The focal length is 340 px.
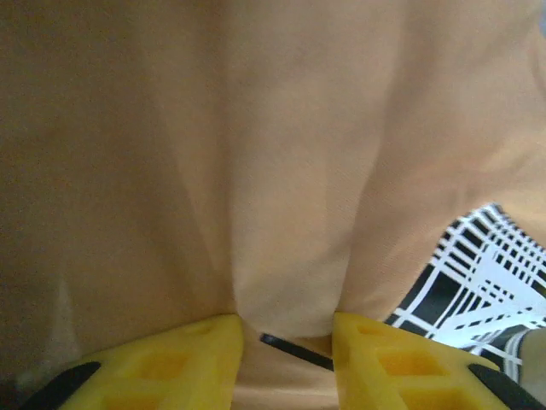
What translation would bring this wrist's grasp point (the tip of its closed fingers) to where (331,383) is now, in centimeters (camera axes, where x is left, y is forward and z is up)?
(-1.5, 0.7, -1.8)

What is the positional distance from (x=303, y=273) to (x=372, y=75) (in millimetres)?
52

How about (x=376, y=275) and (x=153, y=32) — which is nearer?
(x=153, y=32)

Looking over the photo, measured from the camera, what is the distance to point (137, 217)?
0.236 ft

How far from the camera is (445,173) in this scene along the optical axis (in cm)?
9.2

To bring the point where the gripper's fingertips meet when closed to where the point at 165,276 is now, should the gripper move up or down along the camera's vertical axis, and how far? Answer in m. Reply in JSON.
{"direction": "up", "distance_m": 0.019}

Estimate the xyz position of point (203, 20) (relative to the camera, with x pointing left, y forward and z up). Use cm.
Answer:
(1.4, 6.5, 3.6)

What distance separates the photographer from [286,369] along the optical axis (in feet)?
0.311

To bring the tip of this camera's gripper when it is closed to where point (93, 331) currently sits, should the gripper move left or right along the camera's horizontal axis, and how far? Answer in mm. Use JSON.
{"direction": "left", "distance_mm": 42}

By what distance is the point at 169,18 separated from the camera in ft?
0.208

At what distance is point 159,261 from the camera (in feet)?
0.250

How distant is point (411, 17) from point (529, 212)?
0.068m

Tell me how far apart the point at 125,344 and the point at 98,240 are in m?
0.023

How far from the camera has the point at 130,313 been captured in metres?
0.076

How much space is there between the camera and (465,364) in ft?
0.207

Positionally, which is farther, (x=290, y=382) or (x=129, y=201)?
(x=290, y=382)

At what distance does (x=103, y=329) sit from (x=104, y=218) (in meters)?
0.026

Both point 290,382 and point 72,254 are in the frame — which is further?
point 290,382

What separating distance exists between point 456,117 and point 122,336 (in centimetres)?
10.0

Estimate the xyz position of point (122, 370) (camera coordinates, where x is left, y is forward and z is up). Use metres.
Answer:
(0.029, 0.062, -0.031)

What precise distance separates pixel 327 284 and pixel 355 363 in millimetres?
28

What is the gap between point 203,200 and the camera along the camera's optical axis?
76 millimetres

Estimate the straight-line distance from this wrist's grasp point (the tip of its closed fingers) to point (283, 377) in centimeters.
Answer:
1.5

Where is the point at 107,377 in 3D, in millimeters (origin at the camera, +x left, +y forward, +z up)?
(30, 60, -31)

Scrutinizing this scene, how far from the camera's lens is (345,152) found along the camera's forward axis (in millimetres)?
84
